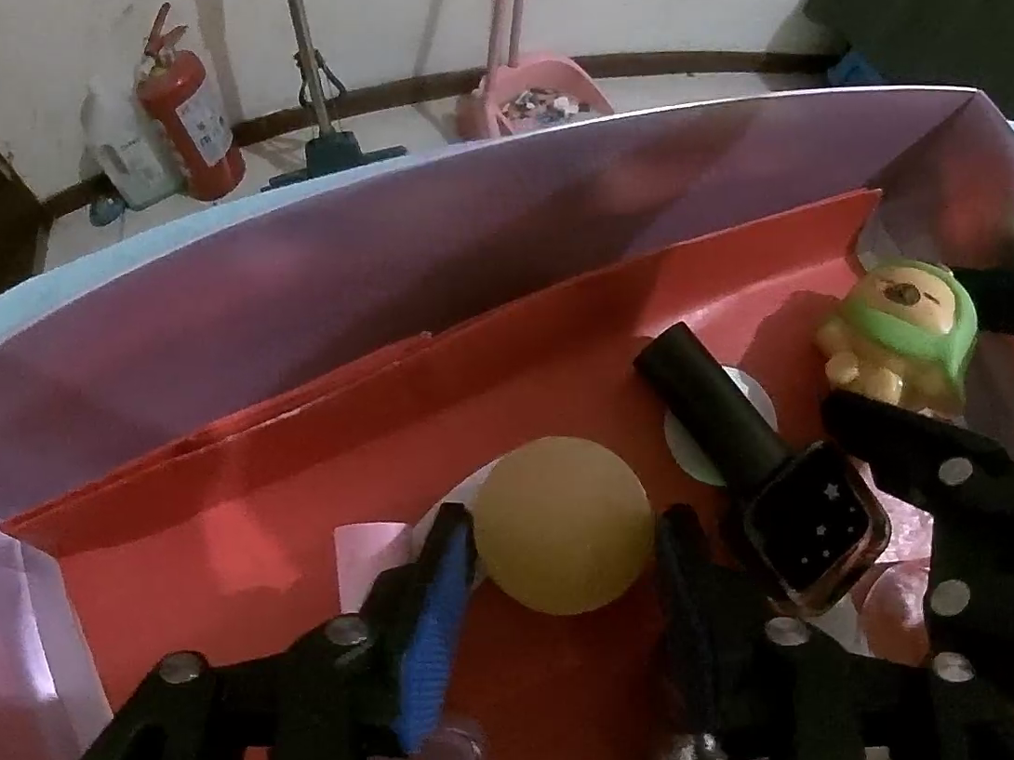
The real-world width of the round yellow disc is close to 3.7 centimeters.
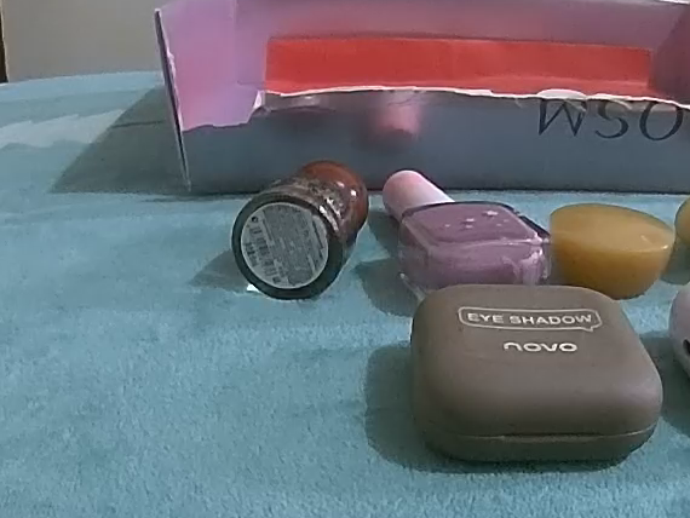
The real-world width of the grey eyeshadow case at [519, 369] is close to 4.8 centimeters.
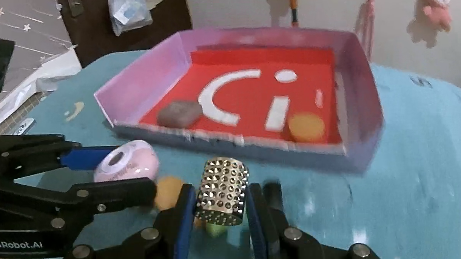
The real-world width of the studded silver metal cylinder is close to 2.3 centimeters.
